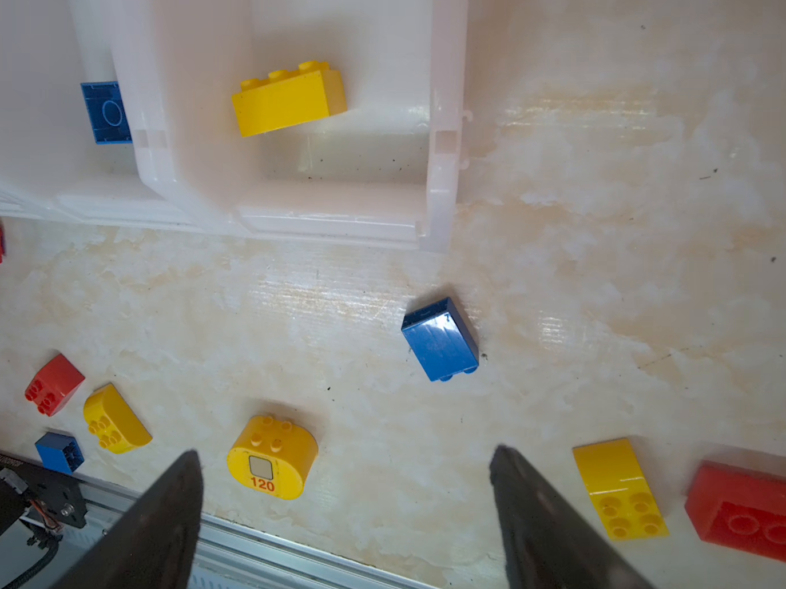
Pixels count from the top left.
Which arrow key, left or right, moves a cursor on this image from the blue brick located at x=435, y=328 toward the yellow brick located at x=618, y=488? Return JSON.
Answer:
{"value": "right"}
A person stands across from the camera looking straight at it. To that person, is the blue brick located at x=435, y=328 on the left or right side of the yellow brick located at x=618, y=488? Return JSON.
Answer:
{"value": "right"}
